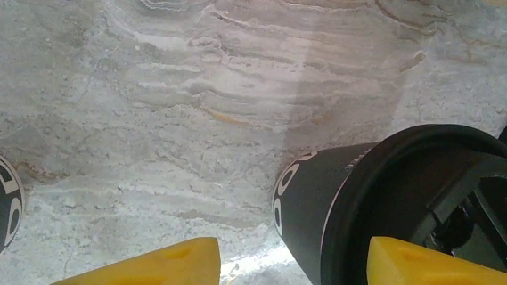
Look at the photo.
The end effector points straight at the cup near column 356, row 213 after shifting 18 mm right and 4 mm up.
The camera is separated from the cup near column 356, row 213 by 103 mm.
